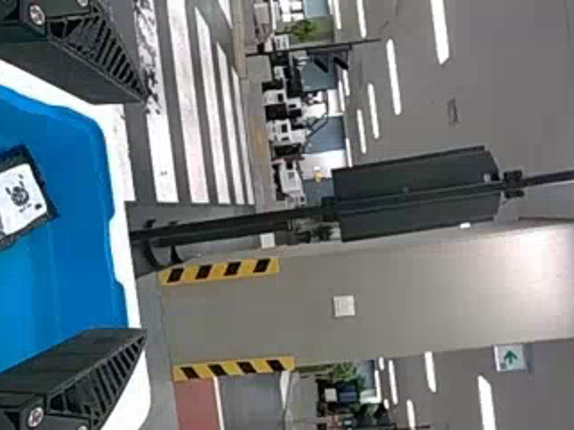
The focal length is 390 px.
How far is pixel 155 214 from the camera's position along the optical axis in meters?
2.615

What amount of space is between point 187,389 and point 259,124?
599.2 cm

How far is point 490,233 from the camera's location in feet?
7.935

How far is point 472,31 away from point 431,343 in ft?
9.737

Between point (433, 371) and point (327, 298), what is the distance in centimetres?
440.4

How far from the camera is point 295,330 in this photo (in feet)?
8.043

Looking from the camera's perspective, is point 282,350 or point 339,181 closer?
point 339,181

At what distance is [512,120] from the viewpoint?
10.299ft

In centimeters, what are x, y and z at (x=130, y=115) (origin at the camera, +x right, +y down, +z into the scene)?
(-97.8, -62.2, 242.5)

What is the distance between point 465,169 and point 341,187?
1.802 ft

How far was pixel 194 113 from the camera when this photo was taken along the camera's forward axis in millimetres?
3757

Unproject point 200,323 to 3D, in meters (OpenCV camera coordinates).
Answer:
(-0.556, 0.695, 2.496)

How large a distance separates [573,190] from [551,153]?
33.6 cm

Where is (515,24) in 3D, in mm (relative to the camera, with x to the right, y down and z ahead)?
(1750, -1464, 2937)

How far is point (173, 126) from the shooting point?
313.1cm

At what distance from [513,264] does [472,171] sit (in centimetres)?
98.8

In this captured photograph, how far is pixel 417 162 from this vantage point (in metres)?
1.758

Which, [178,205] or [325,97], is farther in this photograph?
[325,97]

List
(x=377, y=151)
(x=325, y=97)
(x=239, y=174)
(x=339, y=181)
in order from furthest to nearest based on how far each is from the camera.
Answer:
1. (x=325, y=97)
2. (x=377, y=151)
3. (x=239, y=174)
4. (x=339, y=181)

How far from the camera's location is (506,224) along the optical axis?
273.5 centimetres

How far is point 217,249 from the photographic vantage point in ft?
13.130

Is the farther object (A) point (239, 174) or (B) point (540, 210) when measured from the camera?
(A) point (239, 174)

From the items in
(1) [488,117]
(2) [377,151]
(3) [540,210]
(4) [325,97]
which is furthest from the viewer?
(4) [325,97]
